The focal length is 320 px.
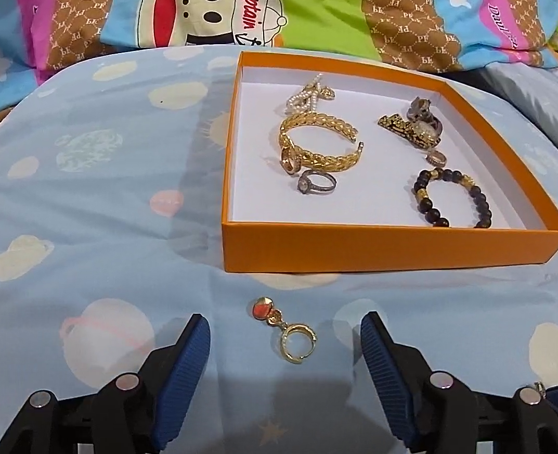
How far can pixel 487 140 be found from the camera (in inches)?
8.71

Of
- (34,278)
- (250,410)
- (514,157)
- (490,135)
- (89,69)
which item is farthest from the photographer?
(89,69)

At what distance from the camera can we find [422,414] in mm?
64

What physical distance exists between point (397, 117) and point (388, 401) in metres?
0.22

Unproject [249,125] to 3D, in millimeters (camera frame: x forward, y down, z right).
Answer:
(219, -72, -21)

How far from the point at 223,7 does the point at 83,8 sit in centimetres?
22.4

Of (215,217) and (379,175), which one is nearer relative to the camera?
(215,217)

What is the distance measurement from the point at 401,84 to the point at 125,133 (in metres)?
0.25

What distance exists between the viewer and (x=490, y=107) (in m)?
0.33

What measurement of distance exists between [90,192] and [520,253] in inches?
10.02

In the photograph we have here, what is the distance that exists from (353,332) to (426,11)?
553mm

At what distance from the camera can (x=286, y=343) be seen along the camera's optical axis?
0.12 m

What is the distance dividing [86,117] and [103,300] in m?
0.17

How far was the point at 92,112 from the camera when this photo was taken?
22.3cm

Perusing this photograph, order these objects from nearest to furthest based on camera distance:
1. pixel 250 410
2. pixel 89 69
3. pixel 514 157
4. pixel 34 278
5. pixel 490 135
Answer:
pixel 250 410, pixel 34 278, pixel 514 157, pixel 490 135, pixel 89 69

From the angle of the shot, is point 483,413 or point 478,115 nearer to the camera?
point 483,413

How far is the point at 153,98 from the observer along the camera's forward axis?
241mm

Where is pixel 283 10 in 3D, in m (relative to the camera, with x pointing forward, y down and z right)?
(0.403, -0.326, 0.005)

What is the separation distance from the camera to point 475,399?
0.204ft

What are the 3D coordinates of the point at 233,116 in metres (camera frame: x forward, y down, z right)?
(0.172, -0.062, -0.025)

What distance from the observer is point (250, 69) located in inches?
10.29

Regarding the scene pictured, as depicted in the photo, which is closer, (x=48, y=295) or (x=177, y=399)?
(x=177, y=399)

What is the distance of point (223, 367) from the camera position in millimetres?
113
